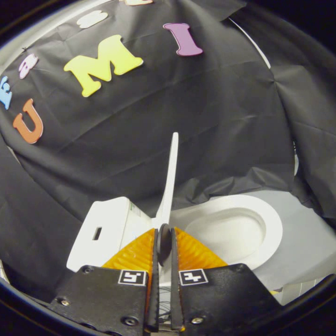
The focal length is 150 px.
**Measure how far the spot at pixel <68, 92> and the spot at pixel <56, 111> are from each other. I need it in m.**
roughly 0.144 m

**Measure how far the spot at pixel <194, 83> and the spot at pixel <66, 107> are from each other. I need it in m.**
roughly 0.640 m

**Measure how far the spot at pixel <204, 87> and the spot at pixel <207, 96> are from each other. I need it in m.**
roughly 0.049 m

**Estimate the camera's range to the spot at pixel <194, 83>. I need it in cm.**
roughly 55.4 cm

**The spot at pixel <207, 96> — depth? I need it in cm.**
roughly 59.2 cm

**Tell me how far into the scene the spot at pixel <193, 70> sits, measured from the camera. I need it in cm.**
roughly 51.2 cm

